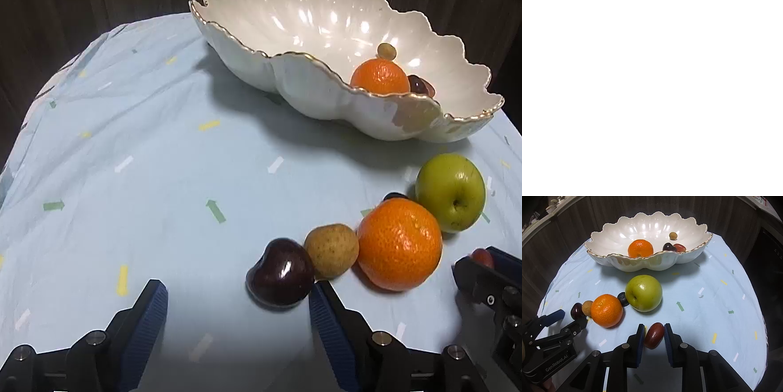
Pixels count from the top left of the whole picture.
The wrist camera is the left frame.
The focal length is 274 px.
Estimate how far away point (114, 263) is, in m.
0.127
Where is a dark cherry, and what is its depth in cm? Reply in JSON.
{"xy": [281, 280], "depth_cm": 10.5}
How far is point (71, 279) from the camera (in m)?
0.120
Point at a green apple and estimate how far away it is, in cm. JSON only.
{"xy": [450, 193], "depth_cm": 11.7}
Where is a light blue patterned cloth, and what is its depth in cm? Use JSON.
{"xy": [135, 187], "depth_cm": 15.1}
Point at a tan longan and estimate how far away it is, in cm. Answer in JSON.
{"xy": [332, 251], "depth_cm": 11.3}
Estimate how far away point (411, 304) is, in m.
0.117
